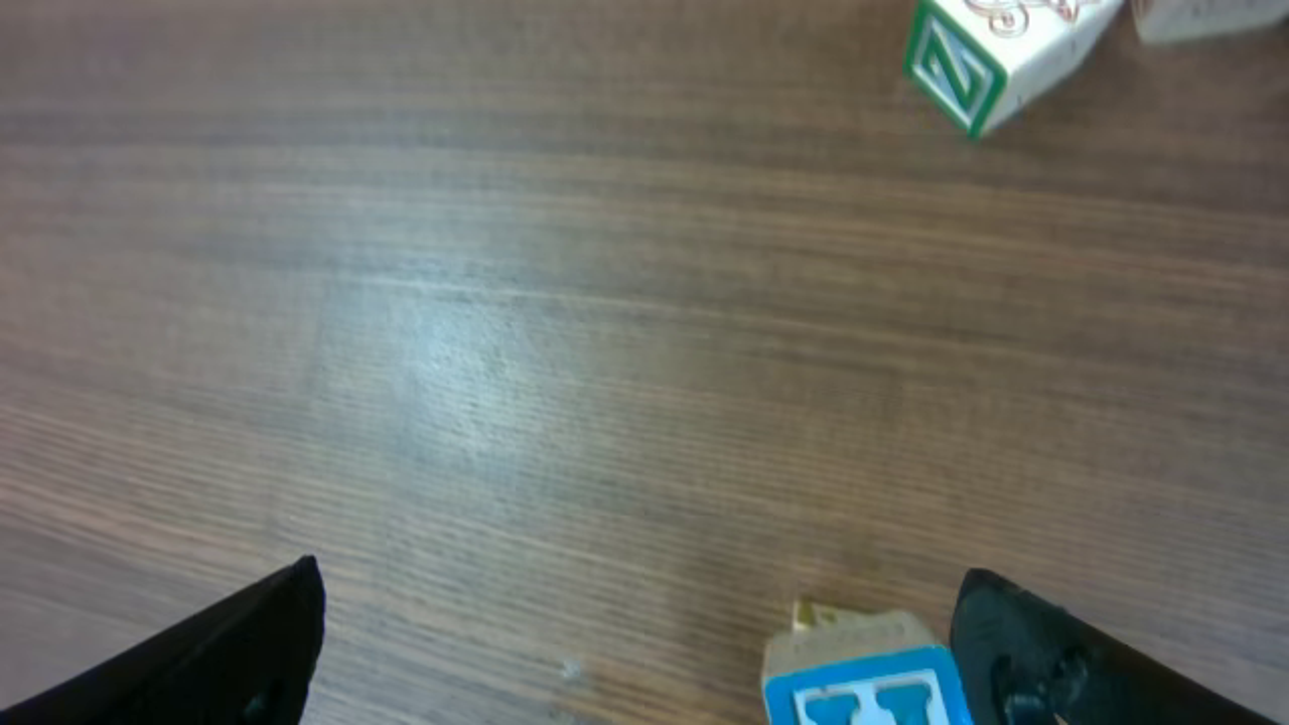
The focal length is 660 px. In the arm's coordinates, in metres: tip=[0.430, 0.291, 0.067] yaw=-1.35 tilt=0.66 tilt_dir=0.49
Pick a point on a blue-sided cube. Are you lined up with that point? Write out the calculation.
Blue-sided cube: at (897, 687)
Where the gripper would land if it went straight down: (698, 555)
Gap right in the image ≈ 0.038 m
Gap up in the image ≈ -0.015 m
Image right, in the arm's axes = (cos(yaw), sin(yaw)) = (cos(-1.35), sin(-1.35)) = (0.219, -0.976)
Image up, in the arm's axes = (-sin(yaw), cos(yaw)) = (0.976, 0.219)
Move = gap right × image right + gap up × image up = 0.038 × (0.219, -0.976) + (-0.015) × (0.976, 0.219) = (-0.006, -0.040) m
Goal = tip + move = (0.430, 0.291) + (-0.006, -0.040) = (0.424, 0.251) m
Distance to move = √((-0.006)² + (-0.040)²) = 0.040 m
Lined up (within 0.02 m)? 0.040 ≥ 0.02, so no
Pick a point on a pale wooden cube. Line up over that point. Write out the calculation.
Pale wooden cube: at (995, 49)
Where the gripper would land if it went straight down: (698, 555)
Gap right in the image ≈ 0.072 m
Gap up in the image ≈ 0.112 m
Image right, in the arm's axes = (cos(yaw), sin(yaw)) = (cos(-1.35), sin(-1.35)) = (0.219, -0.976)
Image up, in the arm's axes = (-sin(yaw), cos(yaw)) = (0.976, 0.219)
Move = gap right × image right + gap up × image up = 0.072 × (0.219, -0.976) + 0.112 × (0.976, 0.219) = (0.125, -0.046) m
Goal = tip + move = (0.430, 0.291) + (0.125, -0.046) = (0.555, 0.245) m
Distance to move = √(0.125² + (-0.046)²) = 0.133 m
Lined up before the move (within 0.02 m)? 0.133 ≥ 0.02, so no
